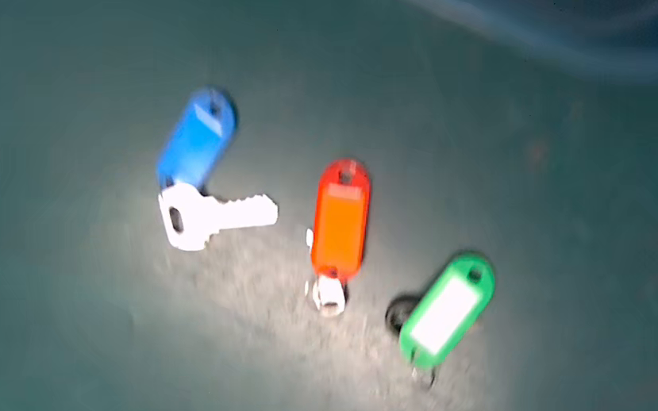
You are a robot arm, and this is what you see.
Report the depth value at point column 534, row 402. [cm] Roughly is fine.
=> It's 22 cm away.
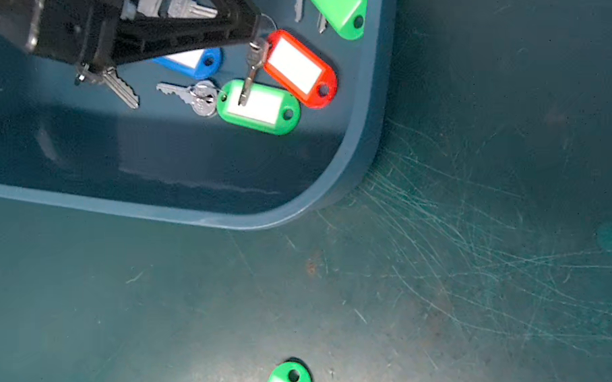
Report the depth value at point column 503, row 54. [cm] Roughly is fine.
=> It's 21 cm away.
